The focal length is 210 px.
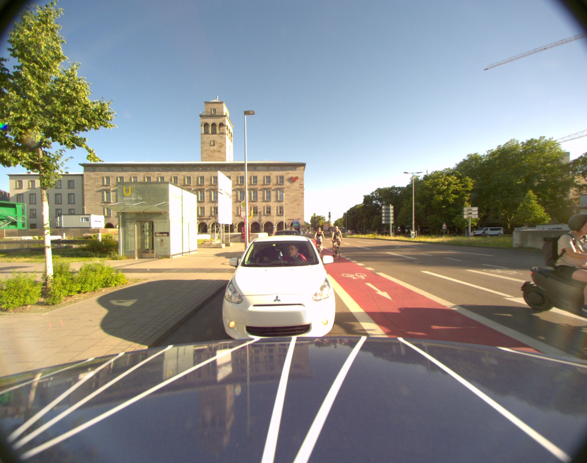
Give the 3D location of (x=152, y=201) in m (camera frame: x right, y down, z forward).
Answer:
(-7.79, -1.78, 11.26)

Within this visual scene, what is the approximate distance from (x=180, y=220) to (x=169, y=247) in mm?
1956

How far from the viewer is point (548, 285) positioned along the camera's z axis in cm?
332

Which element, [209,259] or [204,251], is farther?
[204,251]

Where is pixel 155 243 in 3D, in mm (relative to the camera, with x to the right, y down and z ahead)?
(-7661, 546, 11324)

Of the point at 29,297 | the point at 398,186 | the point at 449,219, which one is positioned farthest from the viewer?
the point at 398,186

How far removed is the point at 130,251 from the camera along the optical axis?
11.3 m

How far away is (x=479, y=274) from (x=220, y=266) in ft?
33.3

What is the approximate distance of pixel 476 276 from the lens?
6.84 m

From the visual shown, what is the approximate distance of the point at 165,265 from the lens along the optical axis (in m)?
9.68

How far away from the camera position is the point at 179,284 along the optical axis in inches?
251

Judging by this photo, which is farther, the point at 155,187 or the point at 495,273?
the point at 155,187

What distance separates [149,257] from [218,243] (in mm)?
9226

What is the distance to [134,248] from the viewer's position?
11254mm

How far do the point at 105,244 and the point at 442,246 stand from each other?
25.0 metres

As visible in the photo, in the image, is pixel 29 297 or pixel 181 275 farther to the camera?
pixel 181 275

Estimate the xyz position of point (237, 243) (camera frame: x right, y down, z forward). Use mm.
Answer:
(-7535, 1249, 27061)

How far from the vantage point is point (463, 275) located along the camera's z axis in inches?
278

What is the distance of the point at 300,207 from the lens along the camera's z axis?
184ft

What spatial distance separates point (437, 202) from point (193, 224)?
5586 centimetres

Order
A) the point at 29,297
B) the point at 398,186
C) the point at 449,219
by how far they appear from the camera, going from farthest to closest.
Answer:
the point at 398,186, the point at 449,219, the point at 29,297

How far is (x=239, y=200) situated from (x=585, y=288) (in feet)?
187

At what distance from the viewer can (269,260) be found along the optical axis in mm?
4766
